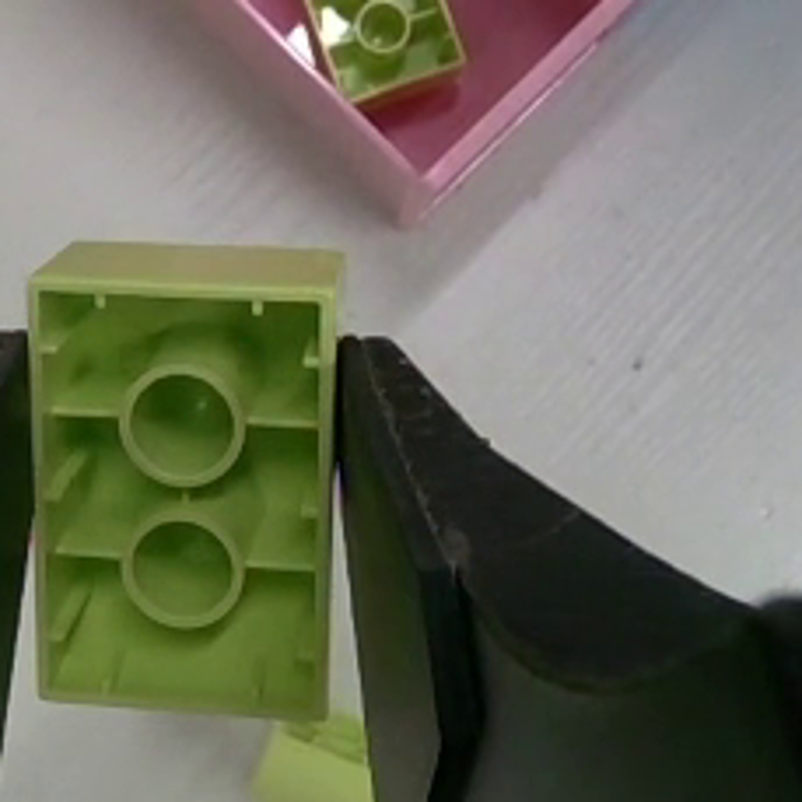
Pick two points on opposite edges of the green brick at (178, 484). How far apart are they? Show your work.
Real span ≈ 4.9 cm
Edges: (171, 708), (187, 246)
Span in the image = √((187 − 171)² + (708 − 246)²) = 462 px
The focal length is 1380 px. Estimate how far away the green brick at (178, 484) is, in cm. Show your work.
Distance = focal length × real span / span in the image = 1380 × 4.9 / 462 = 14.6 cm
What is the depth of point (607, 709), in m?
0.043
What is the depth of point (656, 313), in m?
0.338
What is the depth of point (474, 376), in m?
0.339
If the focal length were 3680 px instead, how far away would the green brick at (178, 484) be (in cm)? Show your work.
Distance = focal length × real span / span in the image = 3680 × 4.9 / 462 = 39.0 cm
